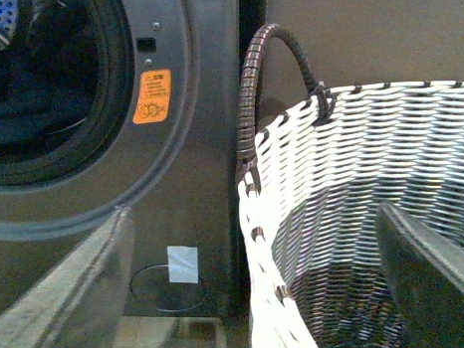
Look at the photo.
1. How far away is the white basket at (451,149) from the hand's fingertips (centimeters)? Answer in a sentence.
The straight-line distance between the gripper tips and the white basket at (451,149) is 43.2 centimeters.
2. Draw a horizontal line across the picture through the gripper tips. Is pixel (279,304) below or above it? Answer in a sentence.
Pixel (279,304) appears below the gripper tips in the picture.
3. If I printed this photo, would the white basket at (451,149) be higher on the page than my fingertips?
Yes.
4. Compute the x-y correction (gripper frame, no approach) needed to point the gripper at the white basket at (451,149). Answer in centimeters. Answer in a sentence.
The sideways and vertical offset from the gripper's axis to the white basket at (451,149) is 26.1 centimeters to the right and 17.9 centimeters down.
